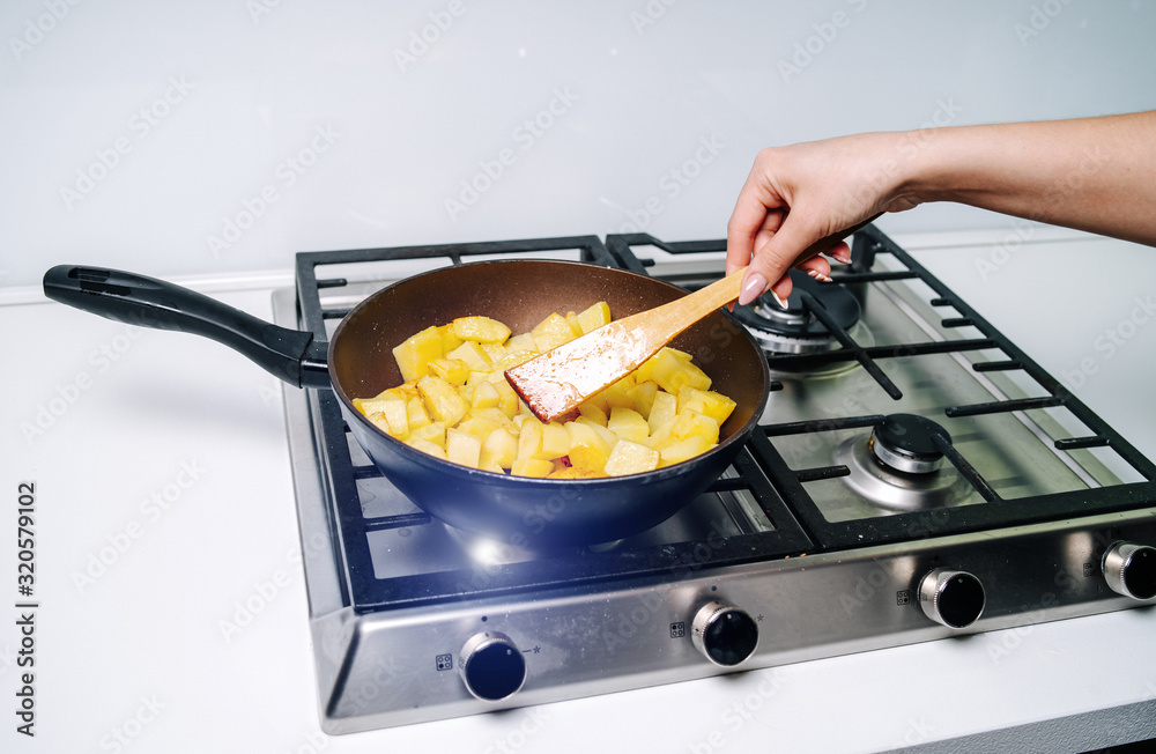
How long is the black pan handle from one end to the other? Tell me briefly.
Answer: around 0.187 meters
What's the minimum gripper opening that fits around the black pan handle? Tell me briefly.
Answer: My estimate is 0.025 meters.
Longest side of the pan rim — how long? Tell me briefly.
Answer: It's about 0.235 meters long.
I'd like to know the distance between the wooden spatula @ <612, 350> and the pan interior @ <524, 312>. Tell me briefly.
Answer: Around 0.140 meters, point to point.
